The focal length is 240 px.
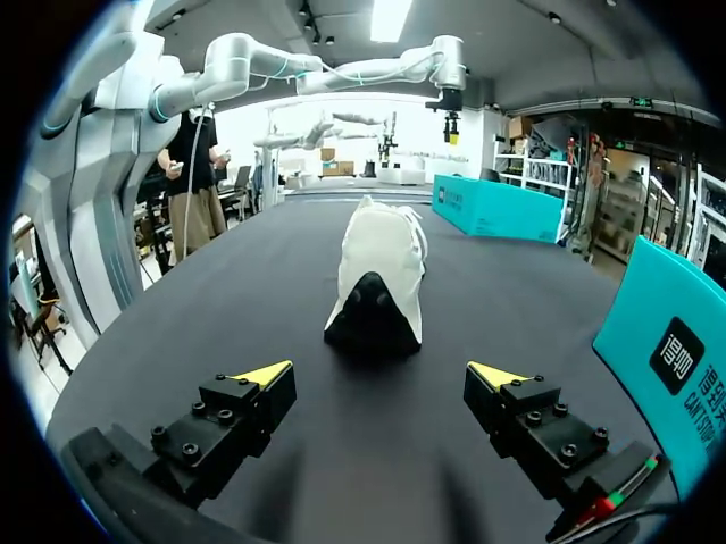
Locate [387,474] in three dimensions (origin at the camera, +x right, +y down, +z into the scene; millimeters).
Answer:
(12, 120, 103)

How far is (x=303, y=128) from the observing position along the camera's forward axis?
5.768 ft

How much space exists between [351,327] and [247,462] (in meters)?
0.134

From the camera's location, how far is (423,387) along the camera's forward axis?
0.540ft

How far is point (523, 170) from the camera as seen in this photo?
3241 millimetres

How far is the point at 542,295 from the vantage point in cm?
27.9

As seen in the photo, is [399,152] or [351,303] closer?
[351,303]

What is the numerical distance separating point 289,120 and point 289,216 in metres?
1.638

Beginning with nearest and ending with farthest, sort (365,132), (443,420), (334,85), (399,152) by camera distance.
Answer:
(443,420), (334,85), (365,132), (399,152)

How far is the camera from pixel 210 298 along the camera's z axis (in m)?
0.284

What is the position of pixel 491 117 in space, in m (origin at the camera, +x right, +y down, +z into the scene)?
(2.730, -3.456, 3.882)

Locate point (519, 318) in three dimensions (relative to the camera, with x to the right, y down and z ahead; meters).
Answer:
(0.185, 0.055, 0.236)

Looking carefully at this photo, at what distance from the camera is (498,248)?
0.461 m

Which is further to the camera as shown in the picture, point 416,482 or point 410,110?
point 410,110

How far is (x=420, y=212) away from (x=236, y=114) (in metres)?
5.488

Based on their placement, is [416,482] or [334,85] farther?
[334,85]

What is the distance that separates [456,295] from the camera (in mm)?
289

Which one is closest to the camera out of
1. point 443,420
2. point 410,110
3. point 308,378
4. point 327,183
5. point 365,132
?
point 443,420

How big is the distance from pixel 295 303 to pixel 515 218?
547 mm

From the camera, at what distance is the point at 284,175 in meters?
4.382

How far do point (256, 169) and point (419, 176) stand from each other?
1.639 m

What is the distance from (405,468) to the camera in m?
0.106

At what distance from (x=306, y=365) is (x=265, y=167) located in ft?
7.584
